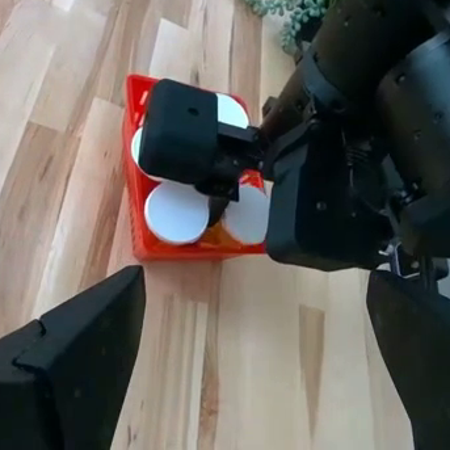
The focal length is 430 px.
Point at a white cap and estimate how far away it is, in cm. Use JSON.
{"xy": [176, 211], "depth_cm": 29.6}
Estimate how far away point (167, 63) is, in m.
0.45
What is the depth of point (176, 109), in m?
0.23
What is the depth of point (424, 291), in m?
0.09
